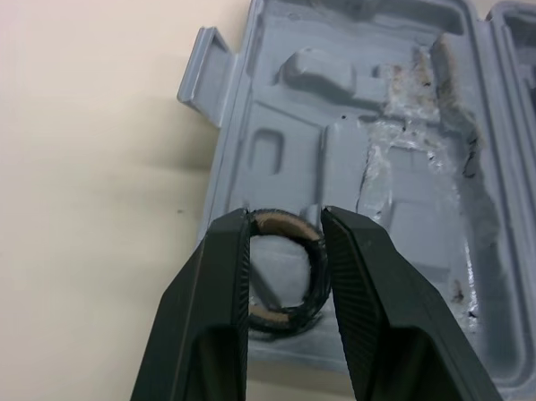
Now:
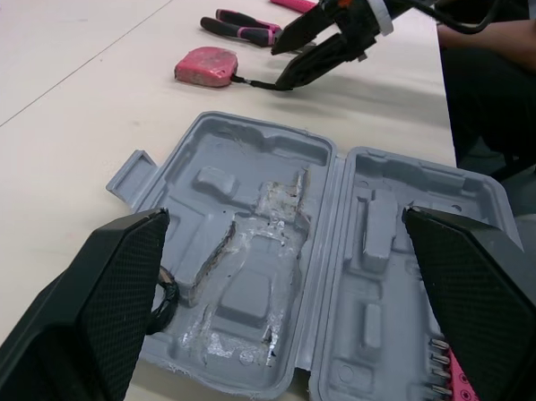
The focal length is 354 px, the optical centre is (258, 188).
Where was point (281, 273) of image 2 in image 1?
[448, 200]
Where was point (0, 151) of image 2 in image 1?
out of view
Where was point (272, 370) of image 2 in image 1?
[481, 338]
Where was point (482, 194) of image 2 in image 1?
out of view
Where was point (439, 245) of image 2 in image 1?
on the gripper
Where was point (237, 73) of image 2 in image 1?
out of view
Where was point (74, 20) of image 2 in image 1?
out of view
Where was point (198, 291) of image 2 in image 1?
hidden
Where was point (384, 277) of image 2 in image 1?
out of view
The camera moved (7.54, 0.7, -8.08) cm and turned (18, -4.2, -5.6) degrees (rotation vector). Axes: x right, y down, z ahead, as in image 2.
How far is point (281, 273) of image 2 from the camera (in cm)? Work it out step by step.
In image 1: (448, 200)
Lens distortion: small
Corrected for the turn = (448, 200) rotated by (-18, 4.2, 5.6) degrees = (491, 343)
Disparity in x = 491 − 281 = 210 px
Pixels from centre = 491 − 258 = 233 px
Depth = (focal length × move right − pixels from centre × move ahead) / disparity = (354 × 7.54 − 233 × (-8.08)) / 210 = (2669.16 − (-1882.64)) / 210 = 4551.8 / 210 = 21.7 cm
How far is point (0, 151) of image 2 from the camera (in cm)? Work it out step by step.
In image 1: out of view, so can't triangulate
Depth ≈ 28.5 cm
